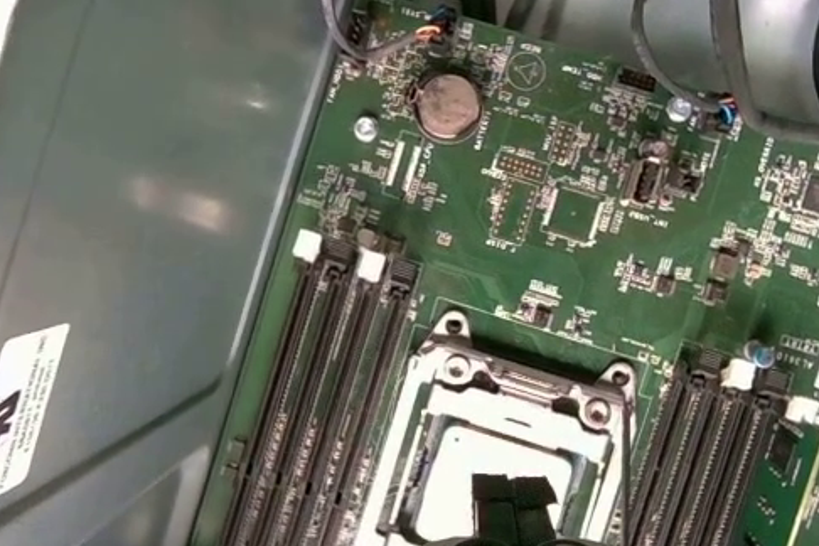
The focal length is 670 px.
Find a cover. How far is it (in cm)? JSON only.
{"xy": [504, 386], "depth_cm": 21.0}
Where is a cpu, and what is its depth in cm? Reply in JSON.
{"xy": [449, 462], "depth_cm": 20.9}
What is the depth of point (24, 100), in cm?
9.0
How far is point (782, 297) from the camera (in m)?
0.212
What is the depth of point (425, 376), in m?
0.215
